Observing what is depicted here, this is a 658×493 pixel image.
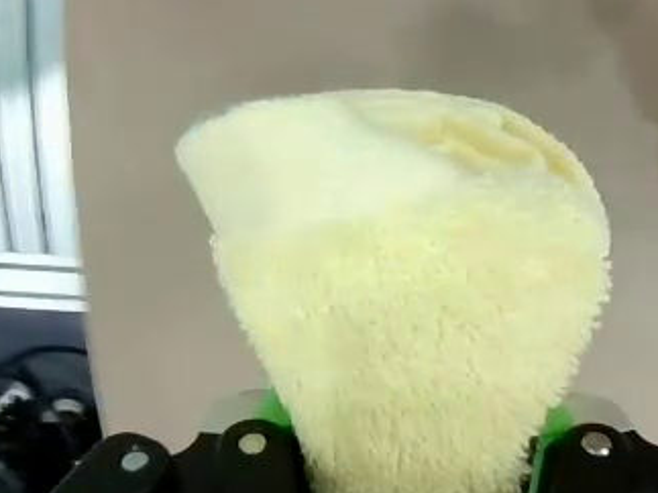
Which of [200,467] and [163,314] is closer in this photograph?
[200,467]

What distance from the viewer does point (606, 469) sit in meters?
0.101

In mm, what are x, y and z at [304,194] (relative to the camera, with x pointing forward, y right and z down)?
(111, -4, -8)

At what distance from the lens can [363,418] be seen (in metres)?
0.111

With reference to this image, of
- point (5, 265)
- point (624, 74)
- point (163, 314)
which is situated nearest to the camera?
point (624, 74)

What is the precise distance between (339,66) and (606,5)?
12.9 cm

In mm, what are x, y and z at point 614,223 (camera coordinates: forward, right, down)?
(396, 160, -12)

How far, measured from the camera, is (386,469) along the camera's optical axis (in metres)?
0.113

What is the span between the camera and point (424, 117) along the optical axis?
12.3 cm

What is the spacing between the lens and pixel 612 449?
105 mm

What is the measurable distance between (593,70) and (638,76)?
27 millimetres

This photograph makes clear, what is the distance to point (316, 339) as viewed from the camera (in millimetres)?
109

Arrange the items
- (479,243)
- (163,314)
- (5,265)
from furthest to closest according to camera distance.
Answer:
(5,265) > (163,314) > (479,243)

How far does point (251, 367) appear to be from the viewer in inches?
17.18

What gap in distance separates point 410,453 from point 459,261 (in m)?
0.032

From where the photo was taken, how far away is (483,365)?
0.108m

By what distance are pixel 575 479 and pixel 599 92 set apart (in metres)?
0.287

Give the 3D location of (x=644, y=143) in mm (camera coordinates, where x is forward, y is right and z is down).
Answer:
(367, 167, -53)

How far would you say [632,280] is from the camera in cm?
42.6

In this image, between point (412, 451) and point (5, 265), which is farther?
point (5, 265)

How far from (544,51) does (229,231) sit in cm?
25.8

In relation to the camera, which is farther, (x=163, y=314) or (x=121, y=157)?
(x=163, y=314)

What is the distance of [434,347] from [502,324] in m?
0.010
